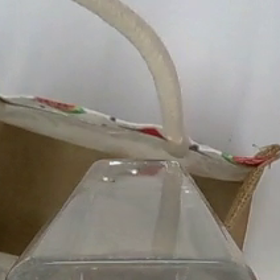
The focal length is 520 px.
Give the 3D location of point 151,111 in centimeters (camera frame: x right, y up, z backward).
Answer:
(0.9, 2.2, -42.6)

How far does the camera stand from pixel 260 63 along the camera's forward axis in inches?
16.72

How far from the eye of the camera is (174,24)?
440mm

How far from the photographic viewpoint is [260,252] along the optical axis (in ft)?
1.29

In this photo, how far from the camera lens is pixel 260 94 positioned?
16.51 inches

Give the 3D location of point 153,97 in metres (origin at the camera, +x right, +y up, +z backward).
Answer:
(0.011, 0.034, -0.428)

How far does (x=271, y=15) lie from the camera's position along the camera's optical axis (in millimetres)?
432

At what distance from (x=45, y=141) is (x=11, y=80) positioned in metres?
0.06

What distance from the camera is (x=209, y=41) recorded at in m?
0.43

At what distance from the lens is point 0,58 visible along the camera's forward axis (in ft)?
1.48

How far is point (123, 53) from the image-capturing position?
43.9 cm

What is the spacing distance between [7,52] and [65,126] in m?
0.15

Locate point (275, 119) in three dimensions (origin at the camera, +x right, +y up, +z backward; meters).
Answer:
(0.107, 0.016, -0.414)

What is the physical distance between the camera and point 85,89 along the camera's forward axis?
0.44m
